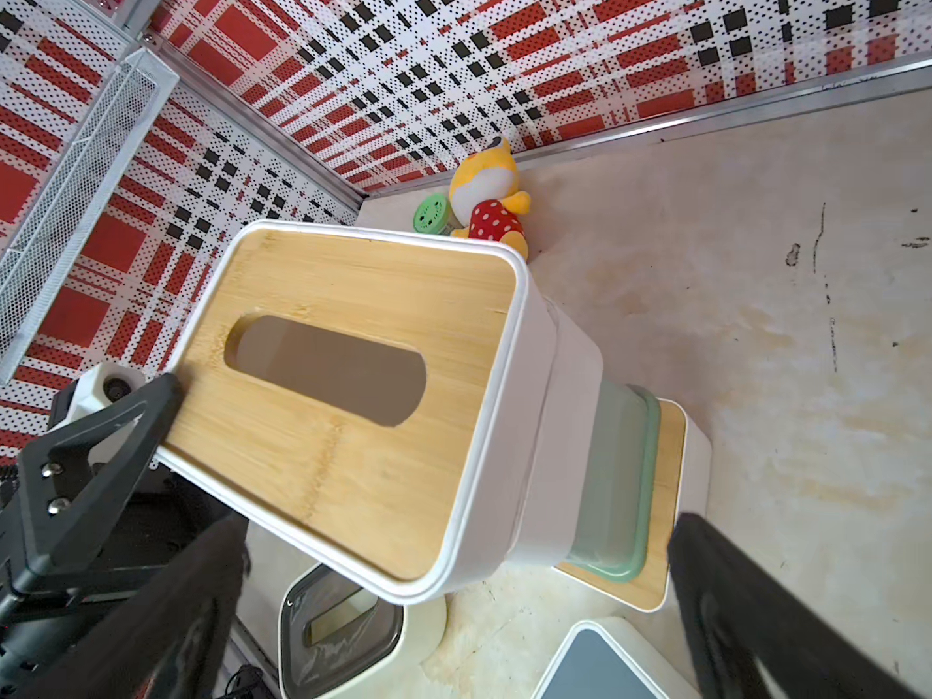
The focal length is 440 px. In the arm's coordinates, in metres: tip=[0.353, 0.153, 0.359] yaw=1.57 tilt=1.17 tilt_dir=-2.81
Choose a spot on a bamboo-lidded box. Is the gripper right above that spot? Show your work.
Bamboo-lidded box: at (384, 471)
Spot straight below the gripper: (730, 602)
Gap right in the picture ≈ -0.058 m
Gap up in the picture ≈ 0.031 m
Picture right, in the arm's axes = (cos(yaw), sin(yaw)) = (cos(1.57), sin(1.57)) = (0.001, 1.000)
Picture up, in the arm's axes = (-sin(yaw), cos(yaw)) = (-1.000, 0.001)
Move = gap right × picture right + gap up × picture up = -0.058 × (0.001, 1.000) + 0.031 × (-1.000, 0.001) = (-0.031, -0.058) m
Target = tip + move = (0.353, 0.153) + (-0.031, -0.058) = (0.322, 0.095) m
Length of the move = √((-0.031)² + (-0.058)²) = 0.066 m
Lined up (within 0.02 m)? 0.066 ≥ 0.02, so no
